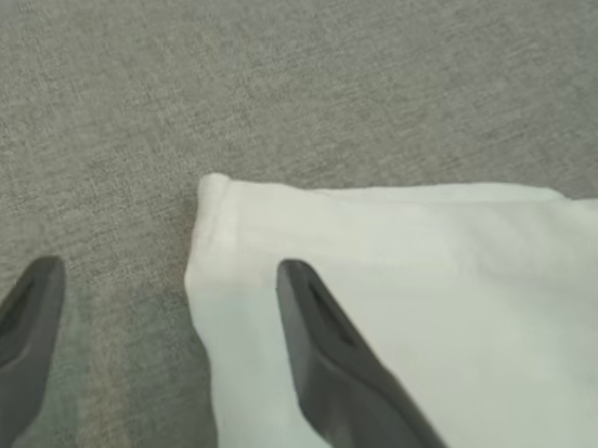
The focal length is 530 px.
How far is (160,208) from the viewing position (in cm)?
12.8

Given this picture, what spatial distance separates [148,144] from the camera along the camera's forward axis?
0.134 metres

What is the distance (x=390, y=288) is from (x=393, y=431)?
0.067 metres

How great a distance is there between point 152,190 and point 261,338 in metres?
0.045

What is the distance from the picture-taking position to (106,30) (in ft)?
0.475

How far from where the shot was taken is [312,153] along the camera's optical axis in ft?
0.478

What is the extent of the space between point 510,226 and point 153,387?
9.8 centimetres

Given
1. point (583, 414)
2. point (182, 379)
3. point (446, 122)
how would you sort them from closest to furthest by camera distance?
point (182, 379) → point (583, 414) → point (446, 122)

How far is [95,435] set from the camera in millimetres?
107

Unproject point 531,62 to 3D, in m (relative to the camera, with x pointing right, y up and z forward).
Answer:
(0.066, 0.047, 0.178)

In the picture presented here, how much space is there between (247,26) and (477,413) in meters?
0.118

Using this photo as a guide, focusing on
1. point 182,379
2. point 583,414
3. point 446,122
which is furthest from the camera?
point 446,122

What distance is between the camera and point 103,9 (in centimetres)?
14.8

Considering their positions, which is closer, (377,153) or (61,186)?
(61,186)

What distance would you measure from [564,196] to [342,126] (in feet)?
0.203

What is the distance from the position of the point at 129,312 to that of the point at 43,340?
0.038 m

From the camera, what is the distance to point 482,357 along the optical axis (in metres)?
0.136

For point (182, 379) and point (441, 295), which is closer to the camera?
point (182, 379)

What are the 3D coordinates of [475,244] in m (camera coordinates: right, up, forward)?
(0.042, -0.005, 0.147)

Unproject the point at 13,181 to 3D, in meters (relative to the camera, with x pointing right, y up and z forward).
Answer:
(-0.070, 0.011, 0.120)

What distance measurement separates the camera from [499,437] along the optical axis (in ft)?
0.428

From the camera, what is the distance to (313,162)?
14.5 centimetres

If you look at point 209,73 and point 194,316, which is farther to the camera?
point 209,73
